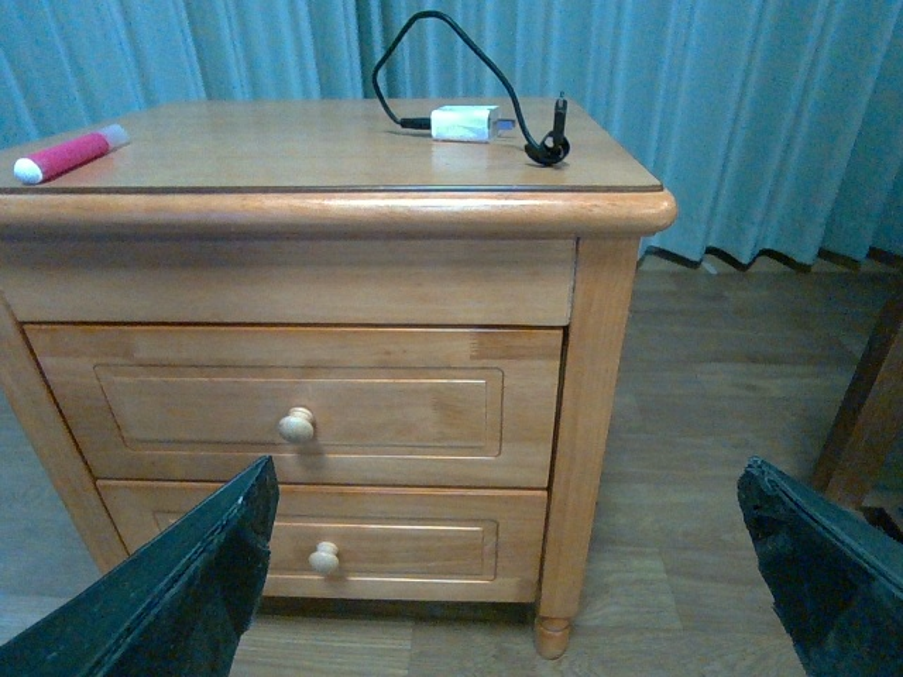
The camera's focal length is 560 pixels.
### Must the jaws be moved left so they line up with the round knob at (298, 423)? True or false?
true

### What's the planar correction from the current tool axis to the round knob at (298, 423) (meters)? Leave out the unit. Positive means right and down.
[-0.120, 0.183]

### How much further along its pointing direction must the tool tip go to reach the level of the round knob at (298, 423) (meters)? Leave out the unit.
0.247

